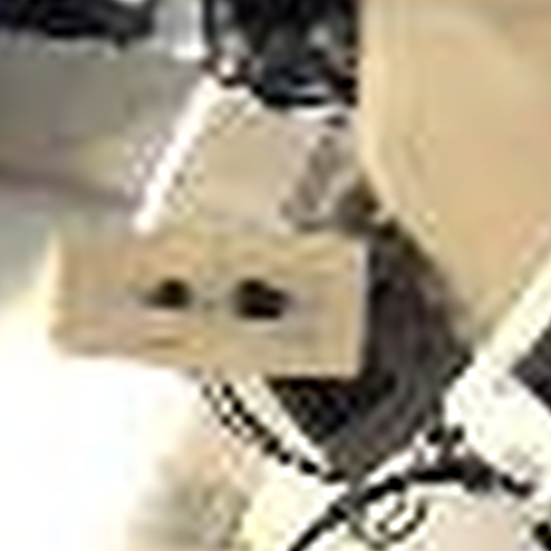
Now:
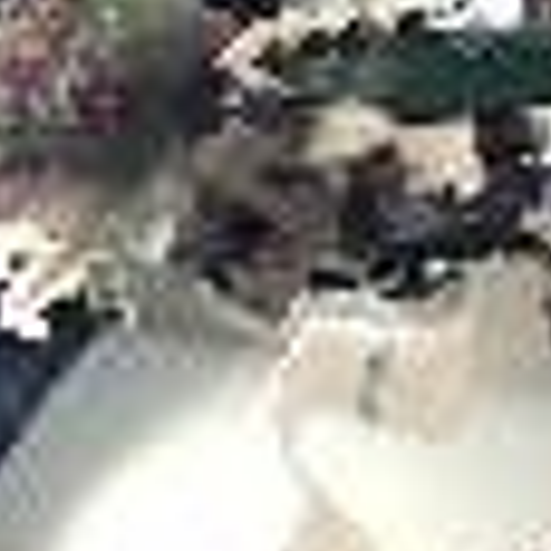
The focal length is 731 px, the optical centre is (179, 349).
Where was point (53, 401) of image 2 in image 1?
out of view
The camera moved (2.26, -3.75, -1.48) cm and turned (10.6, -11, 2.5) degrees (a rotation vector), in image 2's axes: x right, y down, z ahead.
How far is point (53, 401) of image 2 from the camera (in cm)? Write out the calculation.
Same point in image 1: out of view, so can't triangulate
Depth ≈ 385.4 cm
